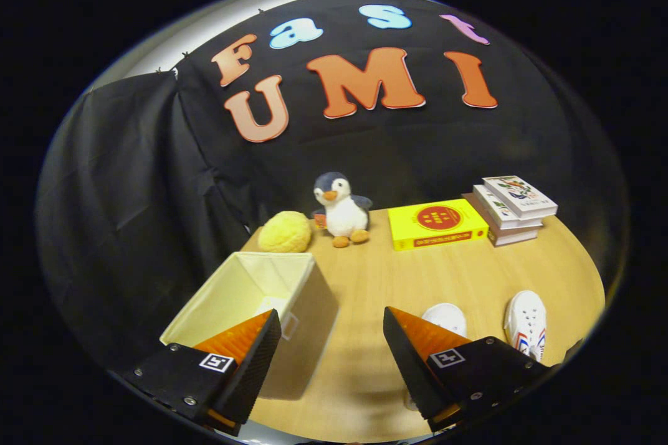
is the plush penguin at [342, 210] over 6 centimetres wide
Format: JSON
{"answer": true}
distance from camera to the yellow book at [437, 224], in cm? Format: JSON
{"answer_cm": 48.5}
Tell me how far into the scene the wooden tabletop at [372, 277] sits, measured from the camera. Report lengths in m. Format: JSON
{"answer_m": 0.436}
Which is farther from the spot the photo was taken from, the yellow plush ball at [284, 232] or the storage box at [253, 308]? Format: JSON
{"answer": "yellow plush ball"}
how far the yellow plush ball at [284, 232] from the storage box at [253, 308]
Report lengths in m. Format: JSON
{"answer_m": 0.249}
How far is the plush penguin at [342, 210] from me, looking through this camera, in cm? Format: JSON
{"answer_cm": 54.9}
